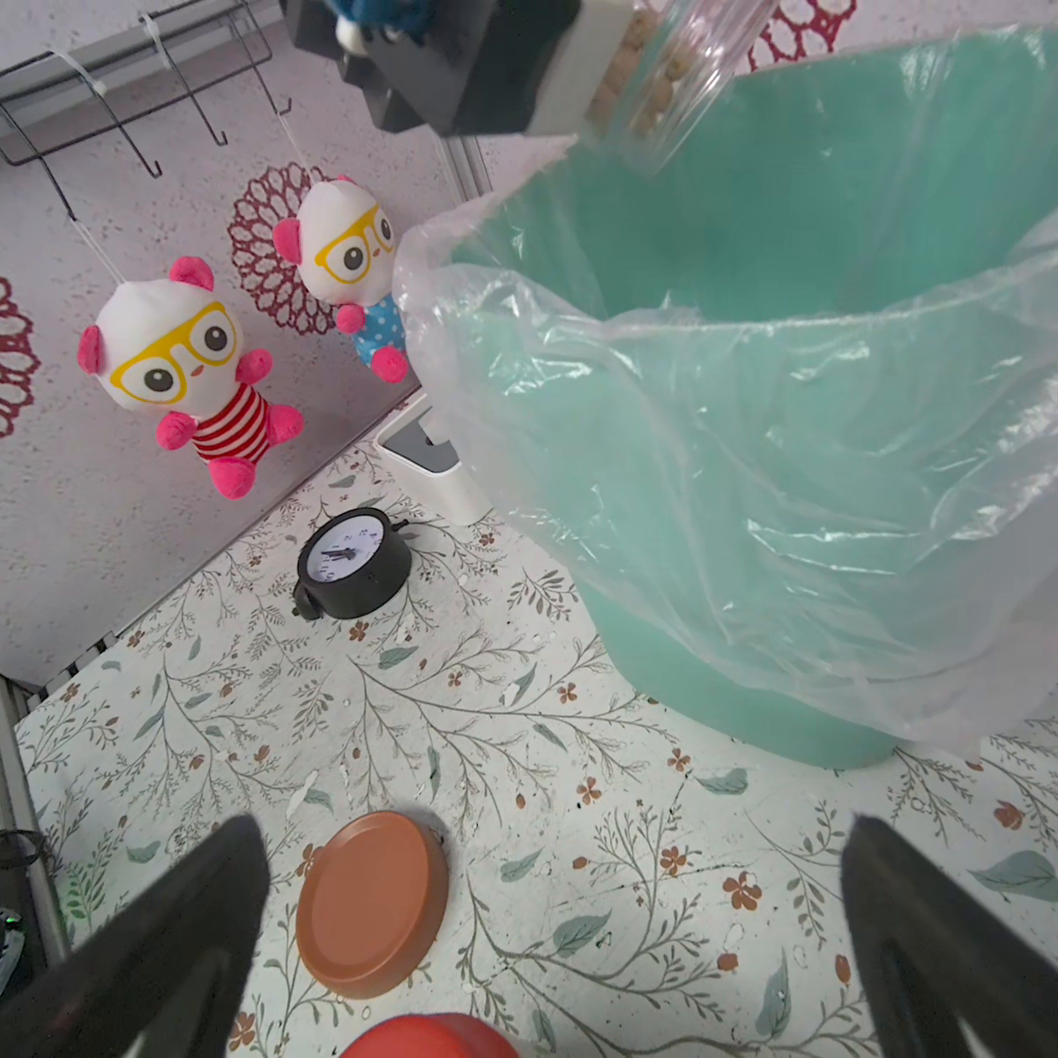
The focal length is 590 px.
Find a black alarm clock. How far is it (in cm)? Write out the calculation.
Position in the image: (353, 560)
Edge pixels: (297, 564), (411, 561)
Apparent span = √((411 − 297)² + (564 − 561)²) = 114 px
Actual span ≈ 9.7 cm
Distance from the camera = focal length × actual span ÷ apparent span = 590 × 9.7 ÷ 114 = 50.2 cm
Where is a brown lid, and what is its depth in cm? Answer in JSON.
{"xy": [371, 905], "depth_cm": 32.2}
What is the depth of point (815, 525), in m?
0.167
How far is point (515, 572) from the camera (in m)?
0.481
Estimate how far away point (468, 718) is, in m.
0.402
